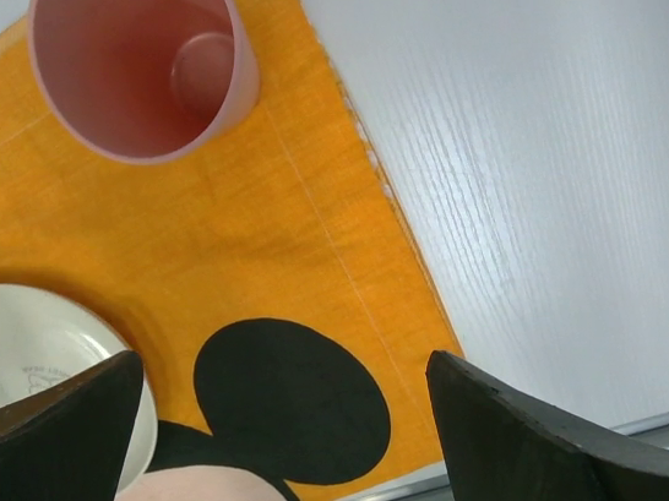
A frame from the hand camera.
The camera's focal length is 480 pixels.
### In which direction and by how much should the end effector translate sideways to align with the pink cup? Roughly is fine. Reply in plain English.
Maybe 81 millimetres to the left.

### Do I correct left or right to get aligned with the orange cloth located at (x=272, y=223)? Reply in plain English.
Left, that's it.

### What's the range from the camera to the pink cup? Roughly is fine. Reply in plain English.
Roughly 272 millimetres from the viewpoint.

